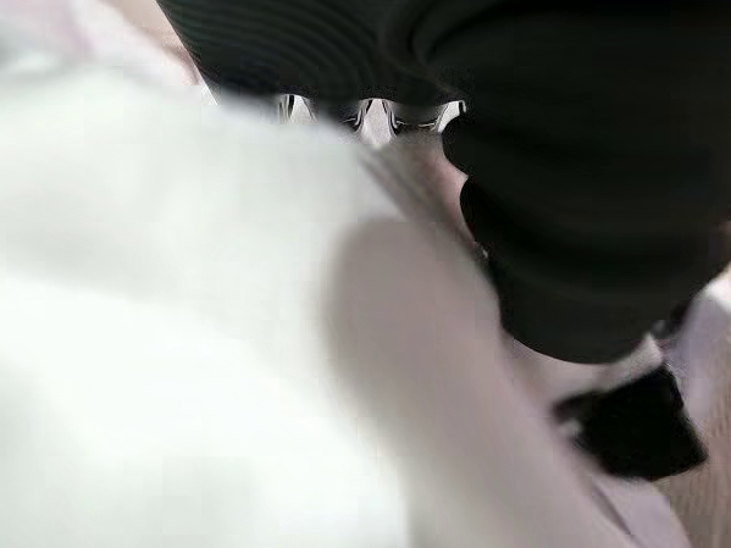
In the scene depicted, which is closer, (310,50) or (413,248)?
(310,50)

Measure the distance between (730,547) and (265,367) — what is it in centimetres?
12.0

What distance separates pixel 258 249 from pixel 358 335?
37 mm

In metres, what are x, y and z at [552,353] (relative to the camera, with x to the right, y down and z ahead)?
(0.046, 0.020, 0.092)

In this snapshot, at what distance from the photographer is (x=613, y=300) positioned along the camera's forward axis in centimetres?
7.1

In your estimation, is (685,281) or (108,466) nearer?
(685,281)

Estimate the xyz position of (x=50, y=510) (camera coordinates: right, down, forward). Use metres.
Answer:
(-0.069, 0.052, 0.080)

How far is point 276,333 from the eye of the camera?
0.10 meters

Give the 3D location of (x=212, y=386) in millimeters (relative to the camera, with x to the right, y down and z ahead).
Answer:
(-37, 28, 93)

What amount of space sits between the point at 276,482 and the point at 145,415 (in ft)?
0.12

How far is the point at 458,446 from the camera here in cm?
8.5

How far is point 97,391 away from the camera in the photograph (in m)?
0.09

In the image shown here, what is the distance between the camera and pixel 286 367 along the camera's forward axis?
95mm

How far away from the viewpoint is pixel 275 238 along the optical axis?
10.7 centimetres

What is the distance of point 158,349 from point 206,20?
0.240ft

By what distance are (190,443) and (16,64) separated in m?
0.14

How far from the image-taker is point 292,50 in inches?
2.84

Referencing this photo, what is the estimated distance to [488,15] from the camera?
50mm

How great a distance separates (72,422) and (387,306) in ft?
0.26

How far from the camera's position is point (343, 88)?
3.07 inches
